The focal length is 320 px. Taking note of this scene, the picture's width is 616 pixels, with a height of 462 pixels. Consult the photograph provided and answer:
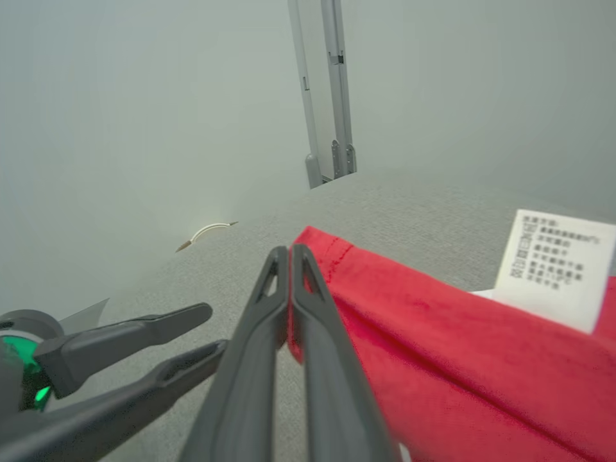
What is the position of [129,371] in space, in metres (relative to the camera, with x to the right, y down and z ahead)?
(-0.153, 0.121, 0.257)

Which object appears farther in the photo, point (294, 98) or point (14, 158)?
point (294, 98)

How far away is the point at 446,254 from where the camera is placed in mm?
305

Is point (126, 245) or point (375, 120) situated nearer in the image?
point (126, 245)

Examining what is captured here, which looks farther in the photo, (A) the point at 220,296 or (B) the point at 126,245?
(B) the point at 126,245

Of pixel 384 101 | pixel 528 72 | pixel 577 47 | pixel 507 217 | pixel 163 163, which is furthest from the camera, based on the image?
pixel 384 101

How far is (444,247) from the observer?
314mm

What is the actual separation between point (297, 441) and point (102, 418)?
0.393 feet

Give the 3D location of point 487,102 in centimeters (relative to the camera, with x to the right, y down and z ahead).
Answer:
(35.0, -25.0, 64.2)

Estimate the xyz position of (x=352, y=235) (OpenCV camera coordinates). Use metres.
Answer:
(0.049, 0.005, 0.355)

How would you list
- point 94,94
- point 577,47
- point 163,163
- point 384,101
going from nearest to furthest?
point 577,47 < point 94,94 < point 163,163 < point 384,101

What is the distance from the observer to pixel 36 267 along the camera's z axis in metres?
0.69

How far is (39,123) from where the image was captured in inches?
23.45

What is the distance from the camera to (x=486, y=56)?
0.61 meters

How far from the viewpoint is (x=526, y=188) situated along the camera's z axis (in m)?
0.64

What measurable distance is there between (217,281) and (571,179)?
0.62m

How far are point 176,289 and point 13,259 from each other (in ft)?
2.07

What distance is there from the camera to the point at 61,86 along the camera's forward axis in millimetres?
594

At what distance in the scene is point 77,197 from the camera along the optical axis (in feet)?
2.25

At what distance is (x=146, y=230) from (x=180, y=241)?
0.10 meters

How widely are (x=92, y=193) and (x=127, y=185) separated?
0.258 feet

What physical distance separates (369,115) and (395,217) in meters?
0.63

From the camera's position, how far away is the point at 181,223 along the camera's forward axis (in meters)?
0.85
